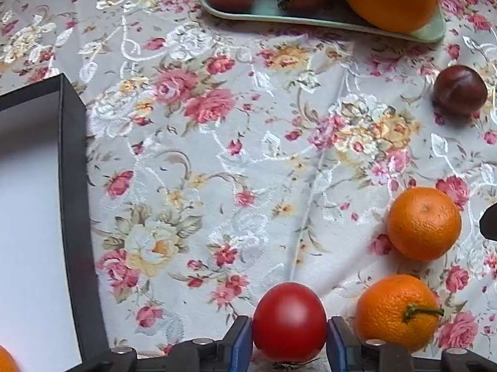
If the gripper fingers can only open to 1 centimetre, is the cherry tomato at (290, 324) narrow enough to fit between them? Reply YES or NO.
NO
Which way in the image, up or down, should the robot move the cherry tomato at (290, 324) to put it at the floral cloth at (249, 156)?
up
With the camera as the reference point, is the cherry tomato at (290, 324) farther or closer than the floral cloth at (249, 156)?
closer
